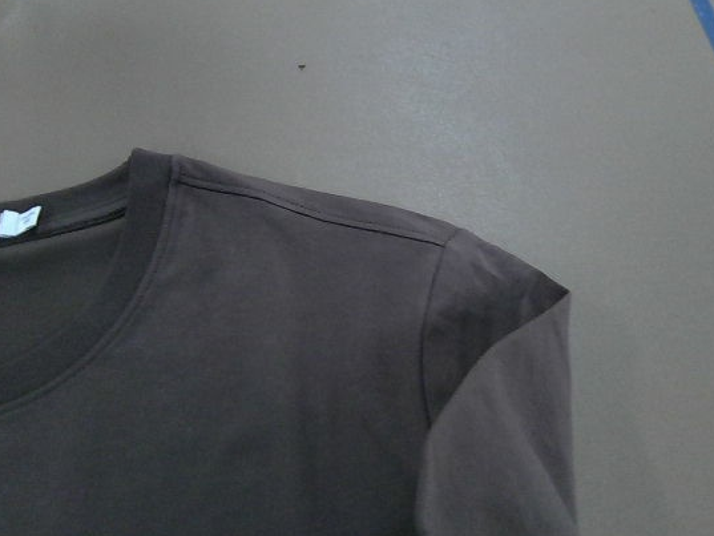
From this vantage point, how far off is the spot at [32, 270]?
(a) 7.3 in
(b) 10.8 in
b
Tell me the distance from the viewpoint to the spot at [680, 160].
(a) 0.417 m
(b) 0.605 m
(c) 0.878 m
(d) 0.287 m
d
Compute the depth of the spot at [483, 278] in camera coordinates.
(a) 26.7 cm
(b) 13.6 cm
a
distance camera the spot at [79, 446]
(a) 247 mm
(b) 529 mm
a
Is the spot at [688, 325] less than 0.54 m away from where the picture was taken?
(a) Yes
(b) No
a
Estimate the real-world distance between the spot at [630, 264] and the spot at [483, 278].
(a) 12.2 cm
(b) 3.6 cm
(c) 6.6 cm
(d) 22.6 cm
c
